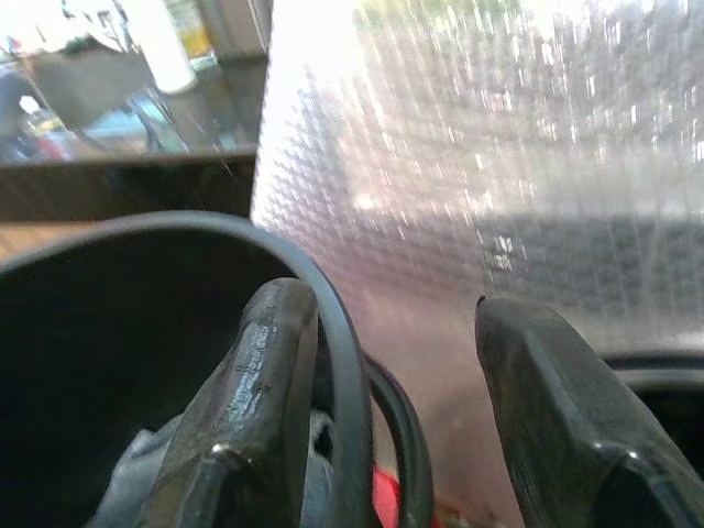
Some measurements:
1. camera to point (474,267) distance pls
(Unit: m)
0.213 meters
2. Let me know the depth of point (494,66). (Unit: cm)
15.9 centimeters
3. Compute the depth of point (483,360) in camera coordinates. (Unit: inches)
3.8 inches
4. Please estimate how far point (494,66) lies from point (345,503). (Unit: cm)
14.9 centimeters
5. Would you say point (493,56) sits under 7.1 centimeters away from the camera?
No
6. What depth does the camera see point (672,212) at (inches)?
6.4 inches
